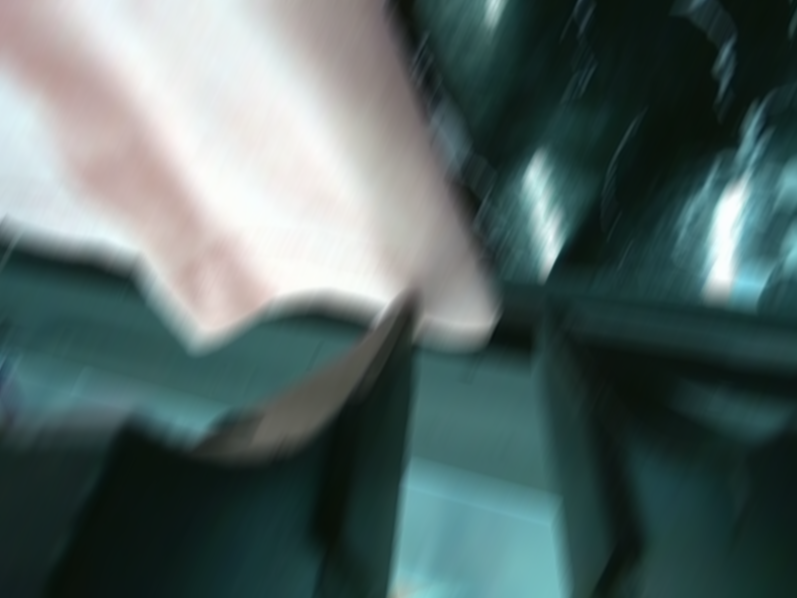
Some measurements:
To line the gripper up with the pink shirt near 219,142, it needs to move 5.8 cm to the left.
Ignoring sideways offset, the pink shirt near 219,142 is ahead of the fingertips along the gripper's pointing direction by 2.3 cm.
